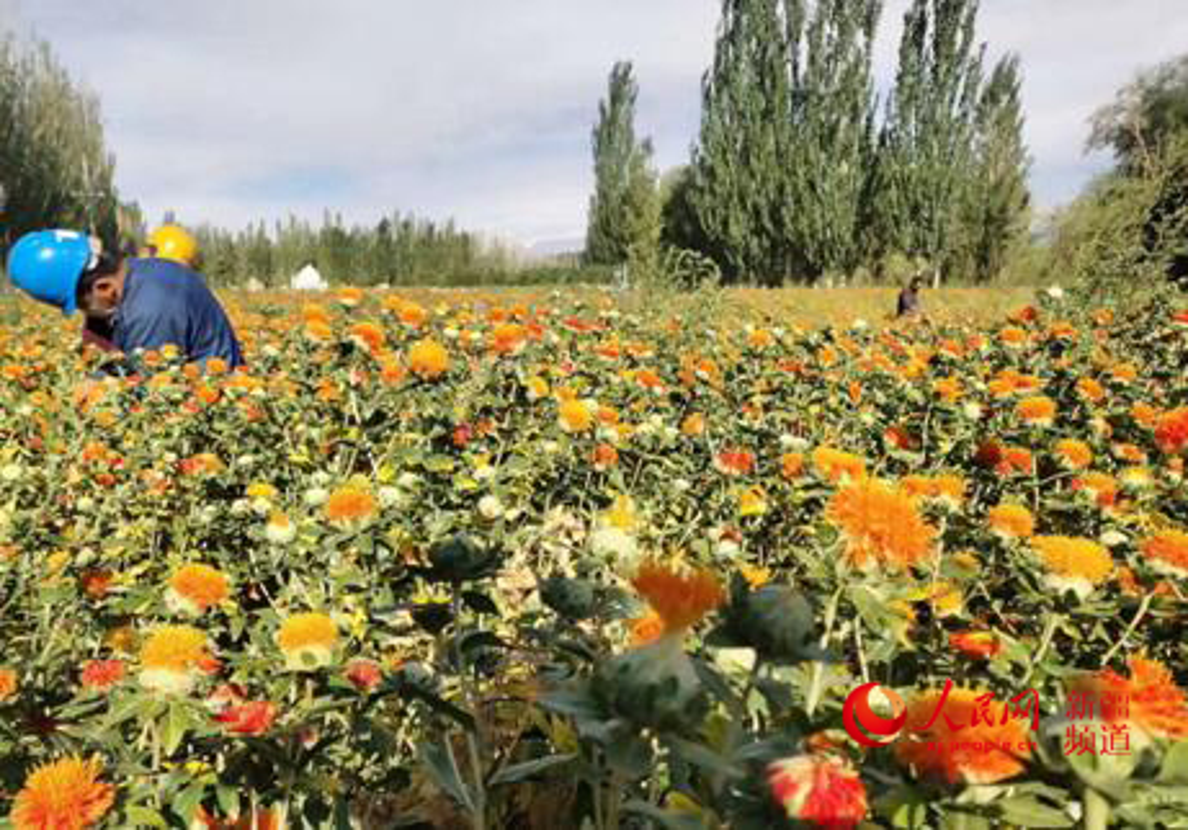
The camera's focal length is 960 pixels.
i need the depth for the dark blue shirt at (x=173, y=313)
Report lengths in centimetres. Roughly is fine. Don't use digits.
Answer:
Three hundred ninety-nine centimetres
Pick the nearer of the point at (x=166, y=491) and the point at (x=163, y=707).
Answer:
The point at (x=163, y=707)
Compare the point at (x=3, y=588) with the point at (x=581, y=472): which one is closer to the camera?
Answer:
The point at (x=3, y=588)
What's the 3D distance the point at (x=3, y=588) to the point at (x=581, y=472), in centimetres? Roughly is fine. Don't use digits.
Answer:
One hundred fifty-two centimetres
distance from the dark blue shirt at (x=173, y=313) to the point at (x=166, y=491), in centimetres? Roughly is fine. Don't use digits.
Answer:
One hundred forty-two centimetres
